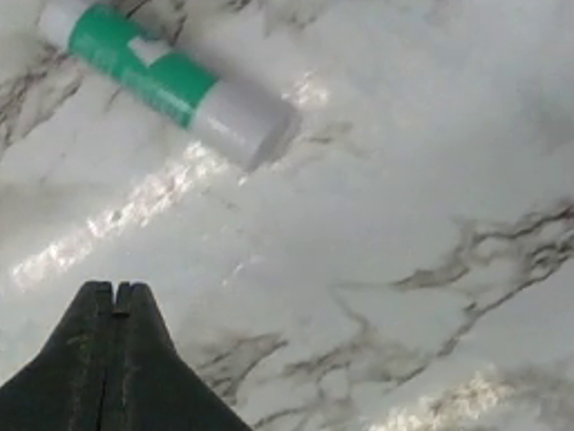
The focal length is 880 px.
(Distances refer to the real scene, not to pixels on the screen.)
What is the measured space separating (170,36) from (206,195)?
0.052 metres

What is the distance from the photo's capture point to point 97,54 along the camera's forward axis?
263 millimetres

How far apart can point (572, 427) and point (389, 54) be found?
11.9 centimetres

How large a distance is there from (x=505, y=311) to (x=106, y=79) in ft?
0.469

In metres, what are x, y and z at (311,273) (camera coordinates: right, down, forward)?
(0.007, 0.018, 0.278)

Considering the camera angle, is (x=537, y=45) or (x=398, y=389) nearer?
(x=537, y=45)

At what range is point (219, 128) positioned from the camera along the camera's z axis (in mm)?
261

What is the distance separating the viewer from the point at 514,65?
25.1 cm

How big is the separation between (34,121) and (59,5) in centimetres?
4.6

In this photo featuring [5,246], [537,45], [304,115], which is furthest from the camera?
[5,246]

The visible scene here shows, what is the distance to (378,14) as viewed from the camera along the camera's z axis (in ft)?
0.845

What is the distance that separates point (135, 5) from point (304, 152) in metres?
0.072

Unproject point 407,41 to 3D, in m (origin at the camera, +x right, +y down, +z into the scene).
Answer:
(0.034, -0.050, 0.257)

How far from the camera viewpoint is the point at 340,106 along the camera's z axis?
266 mm

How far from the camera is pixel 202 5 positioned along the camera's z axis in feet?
0.889

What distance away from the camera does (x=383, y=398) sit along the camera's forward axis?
0.280m

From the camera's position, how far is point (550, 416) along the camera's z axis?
10.51 inches

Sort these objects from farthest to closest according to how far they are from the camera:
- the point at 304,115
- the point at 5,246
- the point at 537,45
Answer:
the point at 5,246 → the point at 304,115 → the point at 537,45

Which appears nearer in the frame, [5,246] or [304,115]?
[304,115]

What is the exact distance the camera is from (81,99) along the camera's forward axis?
28.8cm

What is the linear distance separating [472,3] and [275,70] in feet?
0.194

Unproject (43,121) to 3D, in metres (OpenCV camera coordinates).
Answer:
(-0.084, -0.032, 0.294)
